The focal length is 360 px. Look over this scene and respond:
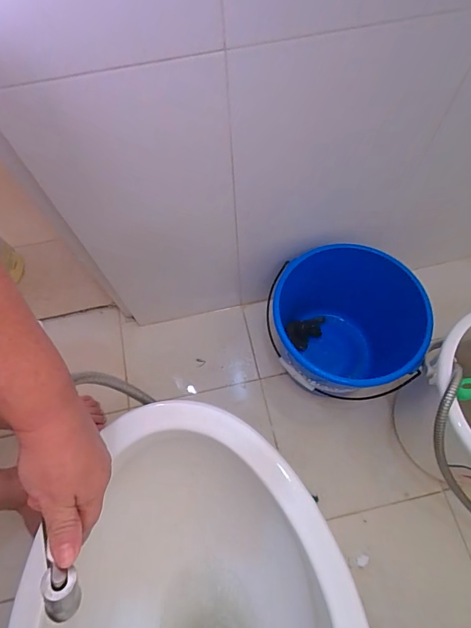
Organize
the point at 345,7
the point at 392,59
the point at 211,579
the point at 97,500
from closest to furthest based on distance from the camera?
the point at 97,500 < the point at 345,7 < the point at 392,59 < the point at 211,579

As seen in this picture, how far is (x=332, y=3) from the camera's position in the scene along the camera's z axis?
320 millimetres

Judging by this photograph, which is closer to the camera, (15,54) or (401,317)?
(15,54)

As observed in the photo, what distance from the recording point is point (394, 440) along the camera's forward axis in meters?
0.75

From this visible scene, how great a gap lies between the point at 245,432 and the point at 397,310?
0.42 meters

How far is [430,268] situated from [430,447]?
1.470 ft

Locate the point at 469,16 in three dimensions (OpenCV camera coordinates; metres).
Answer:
(0.244, -0.310, 0.381)

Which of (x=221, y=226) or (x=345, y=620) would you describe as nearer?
(x=345, y=620)

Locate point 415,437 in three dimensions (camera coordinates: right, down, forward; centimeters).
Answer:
(36.1, 24.7, 73.0)

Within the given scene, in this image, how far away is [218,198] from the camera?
60.5 cm

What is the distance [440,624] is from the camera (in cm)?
66.8

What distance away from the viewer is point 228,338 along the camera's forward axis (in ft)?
2.81

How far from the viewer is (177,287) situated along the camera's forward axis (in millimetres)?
802

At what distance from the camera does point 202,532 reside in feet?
1.62

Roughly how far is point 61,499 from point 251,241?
22.32 inches

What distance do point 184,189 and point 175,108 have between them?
0.502ft

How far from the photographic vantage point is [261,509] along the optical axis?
0.48 m

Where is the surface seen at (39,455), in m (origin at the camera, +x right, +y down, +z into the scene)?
(-0.133, 0.096, 0.247)

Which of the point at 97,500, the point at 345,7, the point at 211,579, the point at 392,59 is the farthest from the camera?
the point at 211,579

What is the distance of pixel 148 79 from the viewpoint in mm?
384

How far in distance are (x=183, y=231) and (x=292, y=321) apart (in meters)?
0.33

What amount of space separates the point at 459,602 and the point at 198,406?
0.67m

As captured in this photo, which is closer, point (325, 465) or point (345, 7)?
point (345, 7)
